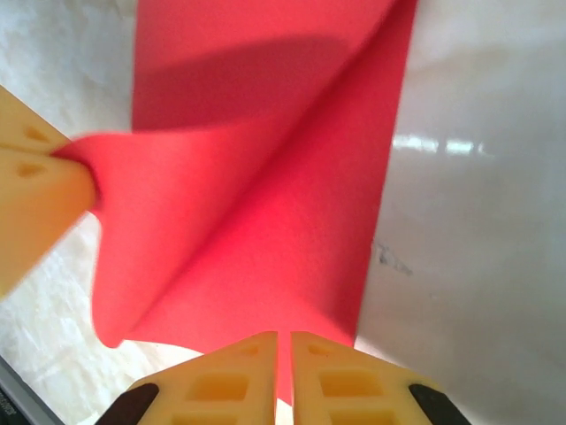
- Does the surface at [440, 290] appear closer to the camera than the surface at [122, 387] in this picture? Answer yes or no.
- Yes
- Give me the range from the camera to the surface at [361, 297]. Measure in centimetres. Tell me briefly.
- It's about 9.7 centimeters away.
- Who's farther from the camera here, the surface at [245, 397] or the surface at [375, 332]? Tell me briefly.
- The surface at [375, 332] is further.
- the depth at the surface at [46, 65], in centimetres? Tell me briefly.
- The surface at [46, 65] sits about 17.2 centimeters away.
- Give me the depth of the surface at [41, 335]. Measure in centimetres. Tell me briefly.
- It's roughly 25.1 centimeters from the lens.
